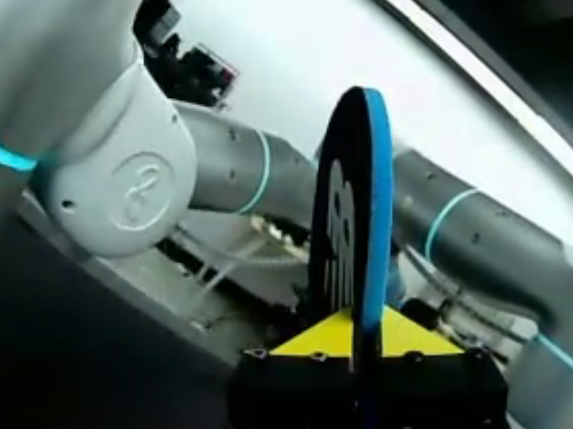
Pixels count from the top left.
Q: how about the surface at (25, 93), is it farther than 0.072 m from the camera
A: yes
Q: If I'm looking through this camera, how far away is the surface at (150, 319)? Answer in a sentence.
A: The depth is 0.90 m.
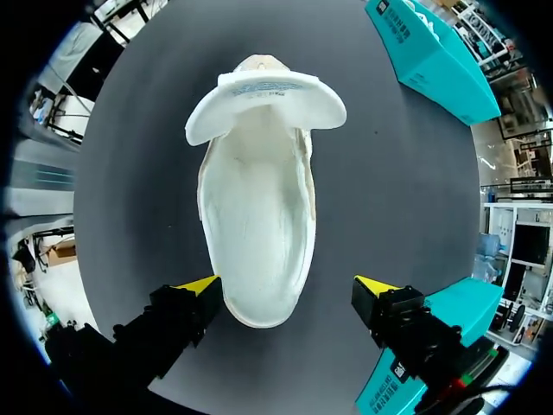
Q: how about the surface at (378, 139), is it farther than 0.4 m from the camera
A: no
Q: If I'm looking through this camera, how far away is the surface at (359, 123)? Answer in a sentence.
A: The depth is 0.23 m.
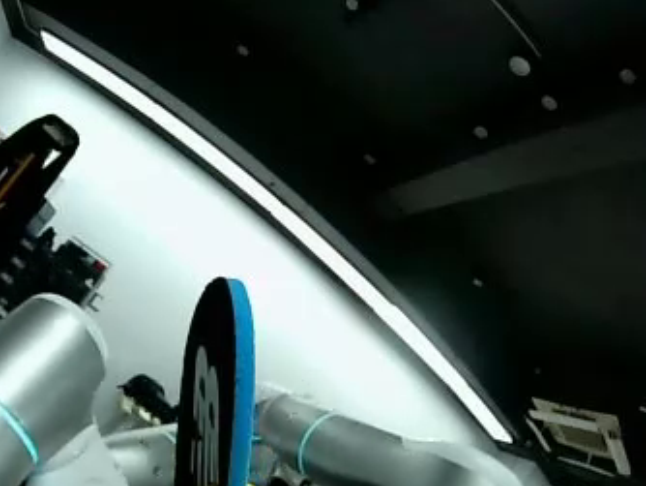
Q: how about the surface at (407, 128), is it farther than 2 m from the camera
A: yes
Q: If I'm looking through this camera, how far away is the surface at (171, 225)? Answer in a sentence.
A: The depth is 3.01 m.
